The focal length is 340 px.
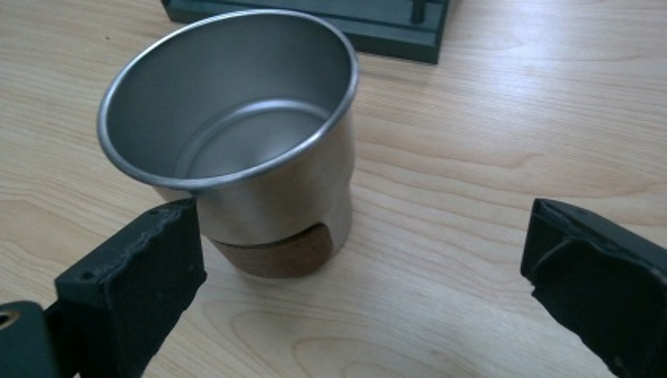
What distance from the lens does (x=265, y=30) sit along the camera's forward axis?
0.134 metres

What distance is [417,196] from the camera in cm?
16.9

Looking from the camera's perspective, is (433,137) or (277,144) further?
(433,137)

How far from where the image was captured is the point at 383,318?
139mm

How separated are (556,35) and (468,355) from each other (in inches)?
8.43

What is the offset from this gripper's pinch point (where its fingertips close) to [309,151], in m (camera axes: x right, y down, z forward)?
(-0.015, -0.016, -0.023)

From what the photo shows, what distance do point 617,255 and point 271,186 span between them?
7.7 centimetres

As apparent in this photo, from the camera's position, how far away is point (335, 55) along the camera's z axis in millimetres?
120

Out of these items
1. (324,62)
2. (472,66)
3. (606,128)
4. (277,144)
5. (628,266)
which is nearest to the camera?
(628,266)

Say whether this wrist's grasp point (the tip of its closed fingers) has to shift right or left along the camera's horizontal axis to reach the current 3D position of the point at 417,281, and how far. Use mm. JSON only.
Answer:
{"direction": "right", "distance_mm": 27}

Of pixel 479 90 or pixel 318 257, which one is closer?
pixel 318 257

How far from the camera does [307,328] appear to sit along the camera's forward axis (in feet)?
0.463

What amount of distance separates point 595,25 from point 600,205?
5.73 inches

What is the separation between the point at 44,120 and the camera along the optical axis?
0.778 ft

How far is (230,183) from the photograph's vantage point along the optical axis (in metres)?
0.086

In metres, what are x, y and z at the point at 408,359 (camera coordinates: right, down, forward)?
(0.029, 0.065, 0.130)

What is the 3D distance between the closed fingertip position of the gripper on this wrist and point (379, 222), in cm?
5.4

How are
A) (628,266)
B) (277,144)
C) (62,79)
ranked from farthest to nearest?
(62,79) > (277,144) > (628,266)

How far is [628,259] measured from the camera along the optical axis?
6.2 centimetres

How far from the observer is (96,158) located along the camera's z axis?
0.690 ft

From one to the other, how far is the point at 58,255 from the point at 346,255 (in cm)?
14.8

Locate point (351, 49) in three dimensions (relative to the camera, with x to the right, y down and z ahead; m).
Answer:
(0.006, -0.044, 0.108)

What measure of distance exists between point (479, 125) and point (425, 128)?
0.029 m

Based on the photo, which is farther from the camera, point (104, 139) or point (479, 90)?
point (479, 90)

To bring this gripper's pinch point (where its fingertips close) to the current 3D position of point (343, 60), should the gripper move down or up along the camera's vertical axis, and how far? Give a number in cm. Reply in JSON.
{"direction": "up", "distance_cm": 4.9}

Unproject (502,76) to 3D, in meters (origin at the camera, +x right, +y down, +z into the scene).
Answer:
(0.105, -0.069, 0.210)

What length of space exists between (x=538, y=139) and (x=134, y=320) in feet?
0.635
